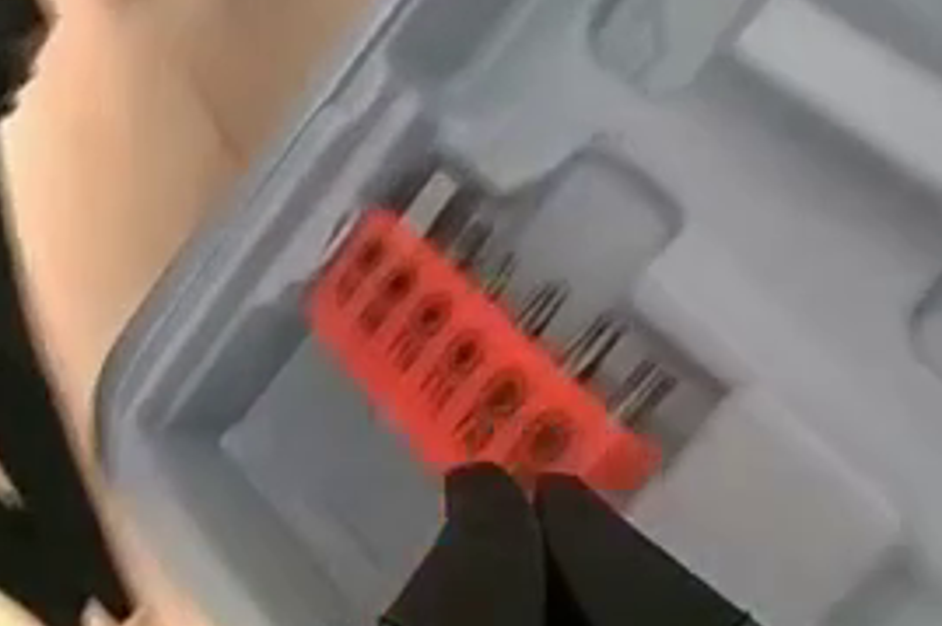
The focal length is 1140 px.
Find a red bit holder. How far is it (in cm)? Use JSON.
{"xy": [474, 389], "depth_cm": 14.0}
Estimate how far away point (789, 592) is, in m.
0.126
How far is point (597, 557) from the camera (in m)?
0.086
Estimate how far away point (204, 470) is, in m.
0.161
